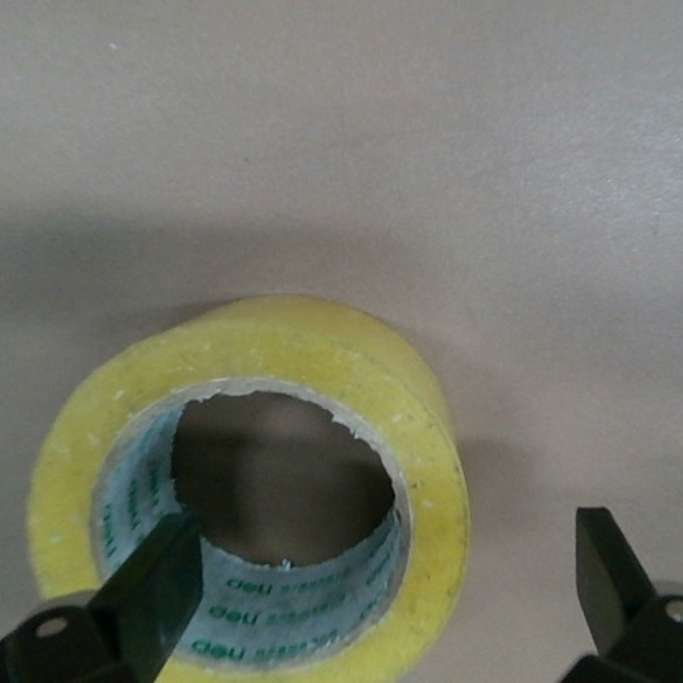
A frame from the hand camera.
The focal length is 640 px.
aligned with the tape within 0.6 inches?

no

